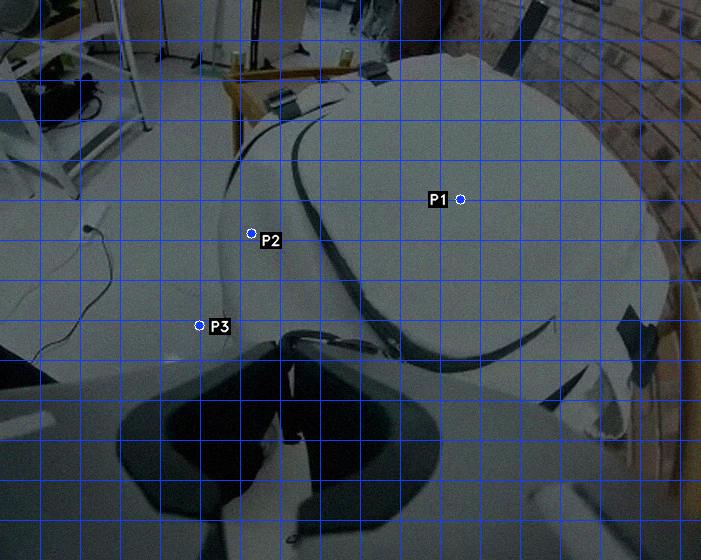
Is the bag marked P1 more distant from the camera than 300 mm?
Nope
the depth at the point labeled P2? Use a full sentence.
The point labeled P2 is at a depth of 220 mm.
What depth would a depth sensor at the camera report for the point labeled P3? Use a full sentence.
The z-distance from the camera to the point labeled P3 is 719 mm.
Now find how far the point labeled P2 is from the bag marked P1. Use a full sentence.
The direct distance between the bag marked P1 and the point labeled P2 works out to 176 mm.
